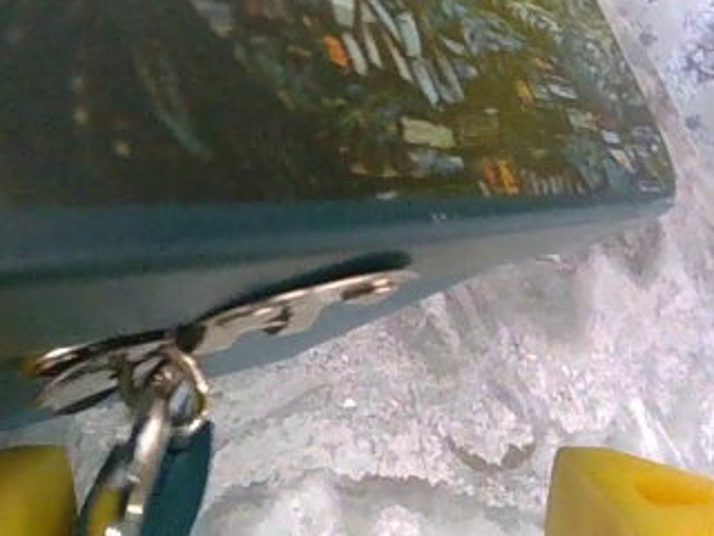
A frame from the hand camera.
<question>how much distance between gripper fingers and the small silvery padlock at pixel 126,496
Report lengths in centimetres. Answer in a sentence.</question>
<answer>From the end effector fingertips to the small silvery padlock at pixel 126,496 it is 2.2 cm.</answer>
